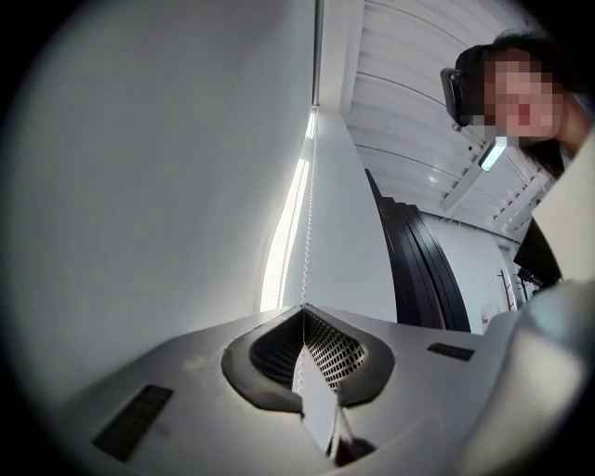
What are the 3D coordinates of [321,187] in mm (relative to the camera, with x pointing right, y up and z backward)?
(51, 120, -322)

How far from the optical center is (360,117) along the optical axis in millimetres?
1108

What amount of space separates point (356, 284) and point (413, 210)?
581 mm

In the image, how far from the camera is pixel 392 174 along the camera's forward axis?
1.530 metres

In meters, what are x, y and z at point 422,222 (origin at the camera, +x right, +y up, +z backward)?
(0.539, 0.067, -0.501)

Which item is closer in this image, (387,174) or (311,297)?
(311,297)

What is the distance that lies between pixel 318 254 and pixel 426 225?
0.592m

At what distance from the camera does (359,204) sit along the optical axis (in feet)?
0.970

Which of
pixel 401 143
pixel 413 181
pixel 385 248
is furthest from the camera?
pixel 413 181

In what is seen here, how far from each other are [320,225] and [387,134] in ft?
5.556

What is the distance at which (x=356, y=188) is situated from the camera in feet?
1.071

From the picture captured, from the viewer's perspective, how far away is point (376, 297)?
0.192m

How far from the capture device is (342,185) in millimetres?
329

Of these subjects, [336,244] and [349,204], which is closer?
[336,244]

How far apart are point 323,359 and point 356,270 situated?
6.20 inches

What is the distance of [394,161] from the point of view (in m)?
1.390

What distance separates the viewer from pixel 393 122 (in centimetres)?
105.1

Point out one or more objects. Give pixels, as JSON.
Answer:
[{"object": "chain", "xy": [304, 289]}]
